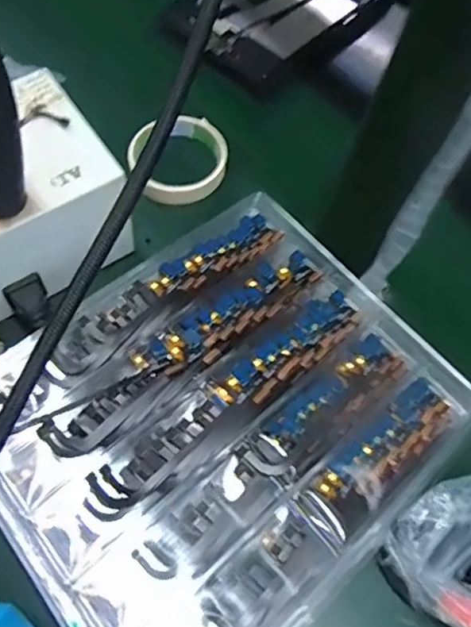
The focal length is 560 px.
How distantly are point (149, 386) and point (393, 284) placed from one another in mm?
305

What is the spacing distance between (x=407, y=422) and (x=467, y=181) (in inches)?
28.42

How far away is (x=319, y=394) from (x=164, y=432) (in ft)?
0.345

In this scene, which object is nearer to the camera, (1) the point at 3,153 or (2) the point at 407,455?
(1) the point at 3,153

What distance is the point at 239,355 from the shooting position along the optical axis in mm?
370

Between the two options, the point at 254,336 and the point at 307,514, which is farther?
the point at 254,336

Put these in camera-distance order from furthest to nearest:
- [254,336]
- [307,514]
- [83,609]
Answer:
[254,336], [307,514], [83,609]

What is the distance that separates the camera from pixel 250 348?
37.3cm

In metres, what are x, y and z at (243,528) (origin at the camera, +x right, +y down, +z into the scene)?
(0.003, 0.122, 0.333)

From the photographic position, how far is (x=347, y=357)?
38.8 cm

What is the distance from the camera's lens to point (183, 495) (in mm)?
332

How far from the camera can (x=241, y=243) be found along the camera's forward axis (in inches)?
16.12

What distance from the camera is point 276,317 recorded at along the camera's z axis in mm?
391

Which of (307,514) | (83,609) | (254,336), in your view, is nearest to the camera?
(83,609)

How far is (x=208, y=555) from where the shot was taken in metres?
0.326

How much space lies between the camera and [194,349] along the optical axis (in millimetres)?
366

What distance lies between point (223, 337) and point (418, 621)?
206 mm

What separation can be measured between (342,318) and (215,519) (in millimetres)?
157

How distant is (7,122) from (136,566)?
256 millimetres

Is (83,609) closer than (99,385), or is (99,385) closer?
(83,609)

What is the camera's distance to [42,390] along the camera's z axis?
1.144 feet

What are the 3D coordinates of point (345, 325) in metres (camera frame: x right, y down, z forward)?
(0.075, 0.007, 0.395)

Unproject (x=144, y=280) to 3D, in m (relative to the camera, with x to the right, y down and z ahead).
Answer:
(-0.064, -0.023, 0.383)
